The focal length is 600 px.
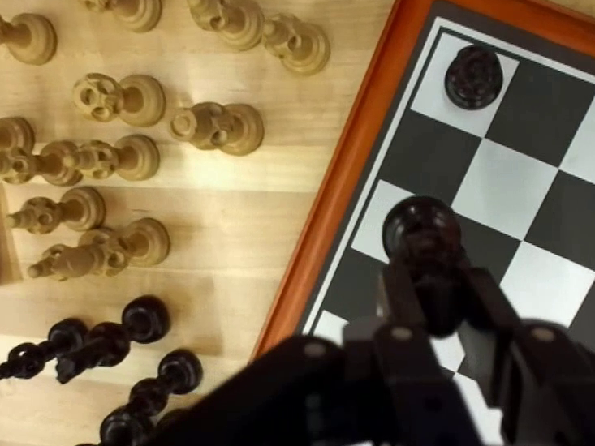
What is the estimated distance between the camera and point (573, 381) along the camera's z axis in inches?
3.92

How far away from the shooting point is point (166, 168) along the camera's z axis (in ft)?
1.21

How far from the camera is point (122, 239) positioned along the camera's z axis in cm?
33.6

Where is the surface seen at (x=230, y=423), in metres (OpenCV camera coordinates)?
(-0.011, 0.033, 0.096)

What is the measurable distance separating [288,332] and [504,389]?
0.22m

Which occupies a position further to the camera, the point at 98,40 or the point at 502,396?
the point at 98,40

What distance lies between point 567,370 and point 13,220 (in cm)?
29.7

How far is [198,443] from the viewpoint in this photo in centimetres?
9.2

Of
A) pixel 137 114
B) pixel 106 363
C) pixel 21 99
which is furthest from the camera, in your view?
pixel 21 99

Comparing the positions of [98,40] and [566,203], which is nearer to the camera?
[566,203]

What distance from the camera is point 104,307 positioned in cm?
39.4

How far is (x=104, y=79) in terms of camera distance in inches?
12.54

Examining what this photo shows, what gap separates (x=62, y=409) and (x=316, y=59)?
290 millimetres

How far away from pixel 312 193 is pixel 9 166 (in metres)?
0.17

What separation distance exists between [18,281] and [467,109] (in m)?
0.31

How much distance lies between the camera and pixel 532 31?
28.6 centimetres

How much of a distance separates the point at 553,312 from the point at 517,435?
0.636 ft

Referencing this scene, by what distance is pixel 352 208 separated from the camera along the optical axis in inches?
12.60

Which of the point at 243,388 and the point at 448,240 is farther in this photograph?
the point at 448,240

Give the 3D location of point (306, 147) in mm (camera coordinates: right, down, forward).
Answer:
(5, -43, 343)

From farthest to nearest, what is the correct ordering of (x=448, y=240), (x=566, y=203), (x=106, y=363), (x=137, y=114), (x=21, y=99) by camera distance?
1. (x=21, y=99)
2. (x=137, y=114)
3. (x=106, y=363)
4. (x=566, y=203)
5. (x=448, y=240)

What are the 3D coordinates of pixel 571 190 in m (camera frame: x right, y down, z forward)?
(0.135, -0.016, 0.288)

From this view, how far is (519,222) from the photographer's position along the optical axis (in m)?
0.30
